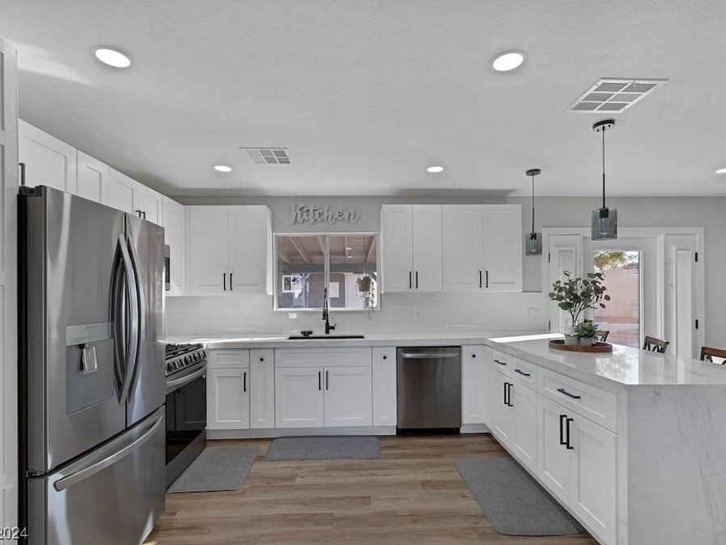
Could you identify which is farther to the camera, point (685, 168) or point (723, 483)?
point (685, 168)

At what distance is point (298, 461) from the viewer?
345 cm

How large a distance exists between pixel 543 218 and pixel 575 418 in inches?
118

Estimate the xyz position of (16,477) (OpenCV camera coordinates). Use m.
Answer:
(-1.30, 0.77, 1.58)

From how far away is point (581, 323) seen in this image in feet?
9.74

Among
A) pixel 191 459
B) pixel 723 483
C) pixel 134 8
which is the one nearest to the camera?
pixel 134 8

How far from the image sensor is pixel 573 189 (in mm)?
4462

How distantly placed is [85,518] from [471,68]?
263 centimetres

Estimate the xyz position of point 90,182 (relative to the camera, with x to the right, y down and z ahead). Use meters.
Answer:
(-1.63, -0.54, 2.53)

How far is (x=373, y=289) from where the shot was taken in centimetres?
471

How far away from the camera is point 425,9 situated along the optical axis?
61.7 inches

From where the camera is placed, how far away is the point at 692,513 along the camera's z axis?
186 cm

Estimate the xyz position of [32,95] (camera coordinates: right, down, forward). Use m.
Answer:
(-1.74, -0.93, 2.23)

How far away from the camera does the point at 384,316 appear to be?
15.4ft

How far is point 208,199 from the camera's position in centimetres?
471

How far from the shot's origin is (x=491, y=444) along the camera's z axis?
375 cm

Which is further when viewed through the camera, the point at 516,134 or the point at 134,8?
the point at 516,134

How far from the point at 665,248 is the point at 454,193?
2519 mm

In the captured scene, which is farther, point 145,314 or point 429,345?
point 429,345

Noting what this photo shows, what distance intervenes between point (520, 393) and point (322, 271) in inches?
98.3

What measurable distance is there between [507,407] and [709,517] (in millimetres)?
1563

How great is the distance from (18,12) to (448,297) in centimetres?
406

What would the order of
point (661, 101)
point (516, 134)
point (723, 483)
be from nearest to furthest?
point (723, 483) → point (661, 101) → point (516, 134)
